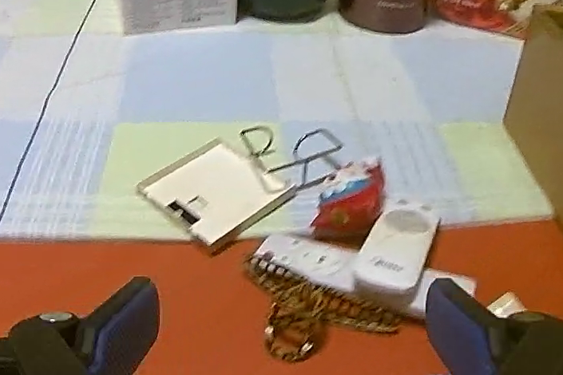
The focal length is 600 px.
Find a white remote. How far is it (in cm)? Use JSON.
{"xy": [395, 246], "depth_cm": 38.2}
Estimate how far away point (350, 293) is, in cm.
36.7
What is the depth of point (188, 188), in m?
0.451
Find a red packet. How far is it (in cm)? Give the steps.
Pixel: (351, 195)
Edge pixels: (321, 191), (381, 209)
Size in pixels = √((381 − 321)² + (209 − 191)²) = 63 px
Real size ≈ 4.4 cm
Depth = focal length × real size / size in pixels = 600 × 4.4 / 63 = 41.9 cm
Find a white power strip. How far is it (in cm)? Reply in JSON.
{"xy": [303, 259], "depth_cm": 39.3}
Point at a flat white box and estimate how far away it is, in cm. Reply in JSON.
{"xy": [215, 195], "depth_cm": 44.7}
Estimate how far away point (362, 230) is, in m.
0.416
